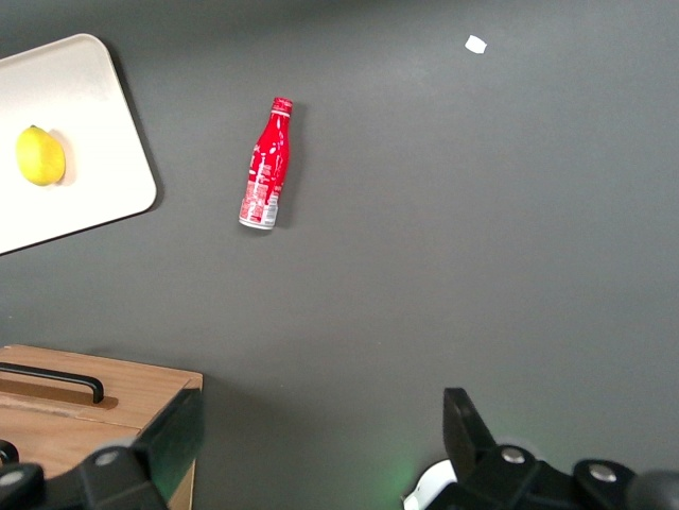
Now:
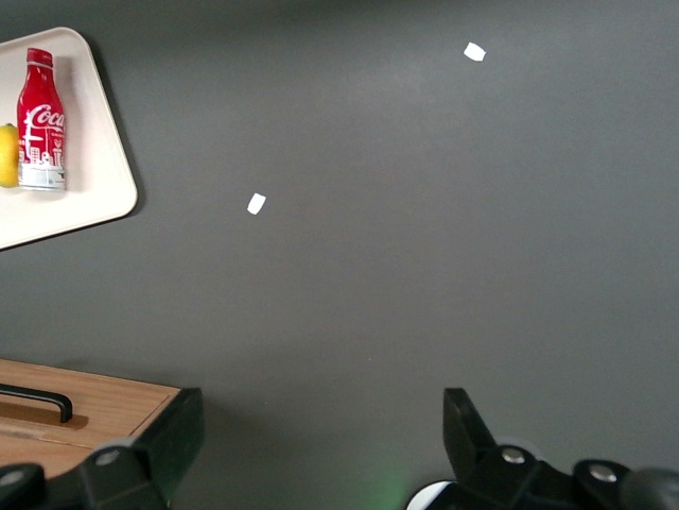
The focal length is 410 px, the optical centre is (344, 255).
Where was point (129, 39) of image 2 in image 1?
[145, 43]
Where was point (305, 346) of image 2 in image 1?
[317, 332]
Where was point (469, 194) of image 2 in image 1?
[472, 183]
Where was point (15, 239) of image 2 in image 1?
[44, 235]
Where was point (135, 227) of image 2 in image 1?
[155, 221]
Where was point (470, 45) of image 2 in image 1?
[471, 38]
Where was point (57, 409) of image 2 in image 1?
[90, 391]
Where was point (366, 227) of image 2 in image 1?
[374, 217]
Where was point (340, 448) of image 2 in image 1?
[352, 428]
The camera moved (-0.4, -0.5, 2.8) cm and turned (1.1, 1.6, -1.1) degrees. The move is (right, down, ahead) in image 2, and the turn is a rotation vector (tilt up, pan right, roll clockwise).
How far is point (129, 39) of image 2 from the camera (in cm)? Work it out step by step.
Match in image 1: (145, 43)
Lens distortion: small
Corrected for the turn = (145, 43) rotated by (-1.1, -1.6, 1.1) degrees = (137, 46)
Parallax in x = 137 - 129 = 8 px, too small to triangulate
Estimated depth: about 57.6 cm
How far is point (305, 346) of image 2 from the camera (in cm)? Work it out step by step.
Match in image 1: (317, 332)
Lens distortion: small
Corrected for the turn = (317, 332) rotated by (-1.1, -1.6, 1.1) degrees = (304, 340)
Parallax in y = 340 - 346 = -6 px, too small to triangulate
Estimated depth: about 62.3 cm
